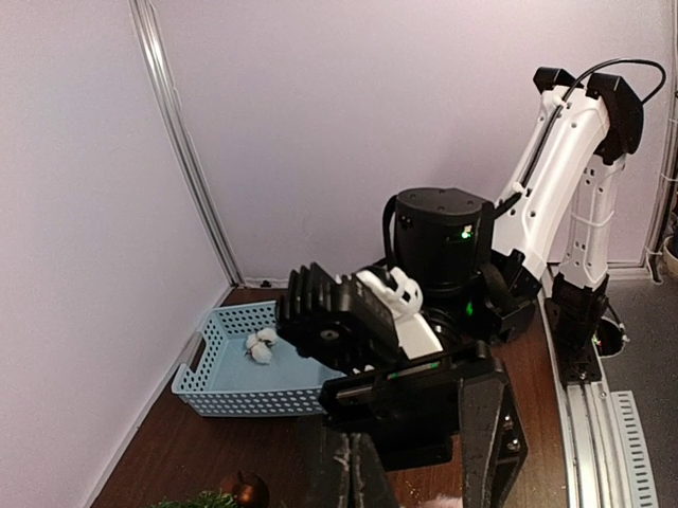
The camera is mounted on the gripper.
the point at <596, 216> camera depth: 0.36 meters
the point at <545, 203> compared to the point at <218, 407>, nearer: the point at <545, 203>
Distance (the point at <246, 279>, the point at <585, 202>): 0.81 meters
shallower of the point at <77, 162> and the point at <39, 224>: the point at <39, 224>
